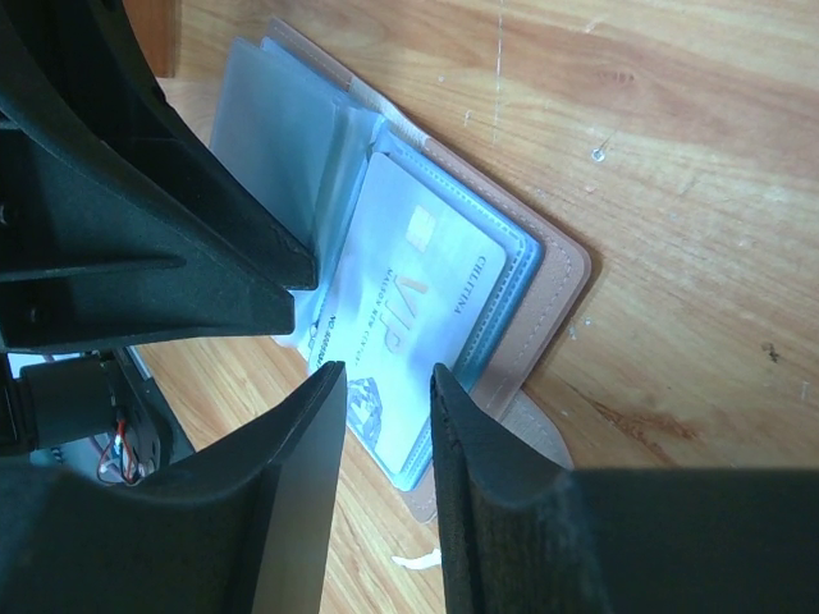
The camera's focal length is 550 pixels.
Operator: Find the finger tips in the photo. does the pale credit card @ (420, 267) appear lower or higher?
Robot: Higher.
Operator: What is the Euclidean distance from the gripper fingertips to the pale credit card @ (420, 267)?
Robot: 31 mm.
